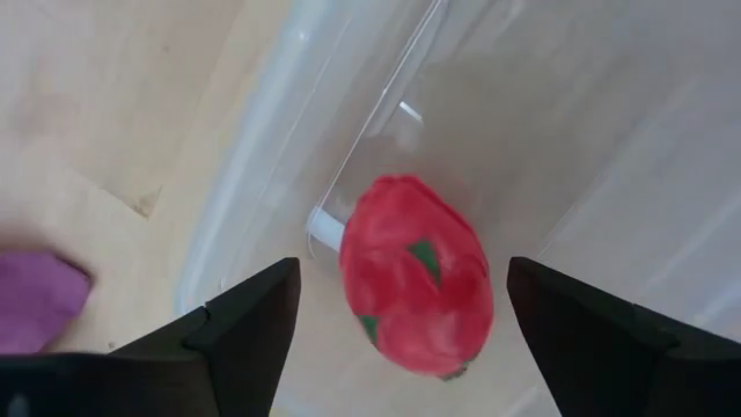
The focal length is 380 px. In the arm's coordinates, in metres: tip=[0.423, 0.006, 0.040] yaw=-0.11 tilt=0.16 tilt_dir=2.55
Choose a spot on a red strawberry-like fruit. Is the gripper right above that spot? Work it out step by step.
Red strawberry-like fruit: pixel (417, 278)
Going straight down, the gripper lands at: (408, 277)
Offset right in the picture ≈ 0.003 m
Offset up in the picture ≈ 0.002 m
Picture right, in the arm's axes = (cos(yaw), sin(yaw)) = (cos(-0.11), sin(-0.11)) = (0.994, -0.110)
Picture up, in the arm's axes = (-sin(yaw), cos(yaw)) = (0.110, 0.994)
Move = offset right × picture right + offset up × picture up = 0.003 × (0.994, -0.110) + 0.002 × (0.110, 0.994) = (0.003, 0.002) m
Target = tip + move = (0.423, 0.006) + (0.003, 0.002) = (0.426, 0.008) m
Distance to move = √(0.003² + 0.002²) = 0.004 m
Lined up (within 0.02 m)? 0.004 < 0.02, so yes
